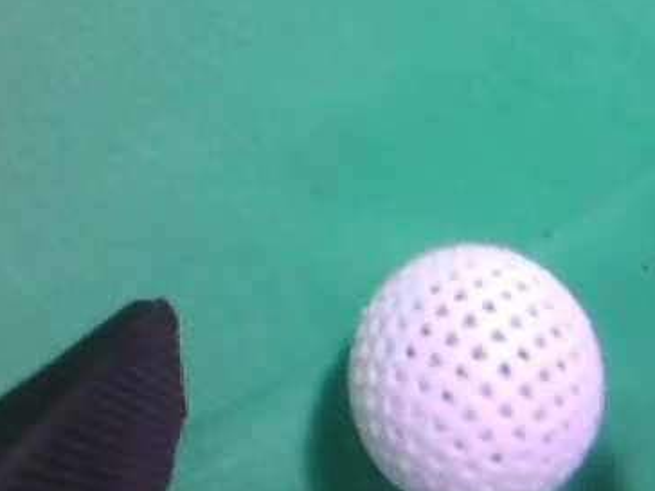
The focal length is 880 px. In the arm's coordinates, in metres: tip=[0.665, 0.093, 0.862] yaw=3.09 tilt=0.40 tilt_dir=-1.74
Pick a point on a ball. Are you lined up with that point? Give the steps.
Ball: at (479, 376)
Going straight down, the gripper lands at: (469, 365)
Gap right in the image ≈ 0.002 m
Gap up in the image ≈ -0.002 m
Image right, in the arm's axes = (cos(yaw), sin(yaw)) = (cos(3.09), sin(3.09)) = (-0.999, 0.052)
Image up, in the arm's axes = (-sin(yaw), cos(yaw)) = (-0.052, -0.999)
Move = gap right × image right + gap up × image up = 0.002 × (-0.999, 0.052) + (-0.002) × (-0.052, -0.999) = (-0.002, 0.002) m
New position = tip + move = (0.665, 0.093) + (-0.002, 0.002) = (0.663, 0.095) m
Distance to move = √((-0.002)² + 0.002²) = 0.003 m
Lined up (within 0.02 m)? 0.003 < 0.02, so yes
